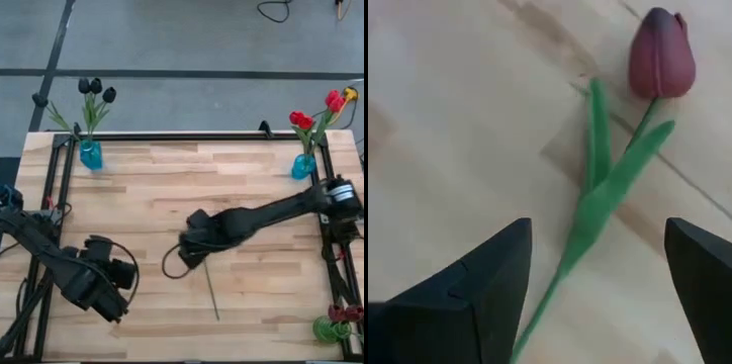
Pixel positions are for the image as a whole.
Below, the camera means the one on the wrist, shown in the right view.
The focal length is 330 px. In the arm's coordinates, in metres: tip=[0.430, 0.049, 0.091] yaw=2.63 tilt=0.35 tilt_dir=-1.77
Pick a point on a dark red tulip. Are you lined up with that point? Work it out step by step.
Dark red tulip: pixel (660, 56)
Going straight down, the gripper lands at: (609, 207)
Error right in the picture ≈ 0.026 m
Error up in the picture ≈ 0.080 m
Picture right, in the arm's axes = (cos(yaw), sin(yaw)) = (cos(2.63), sin(2.63)) = (-0.872, 0.490)
Picture up, in the arm's axes = (-sin(yaw), cos(yaw)) = (-0.490, -0.872)
Move = error right × picture right + error up × picture up = 0.026 × (-0.872, 0.490) + 0.080 × (-0.490, -0.872) = (-0.062, -0.057) m
New position = tip + move = (0.430, 0.049) + (-0.062, -0.057) = (0.368, -0.008) m
Length of the move = √((-0.062)² + (-0.057)²) = 0.084 m
Lined up (within 0.02 m)? 0.084 ≥ 0.02, so no
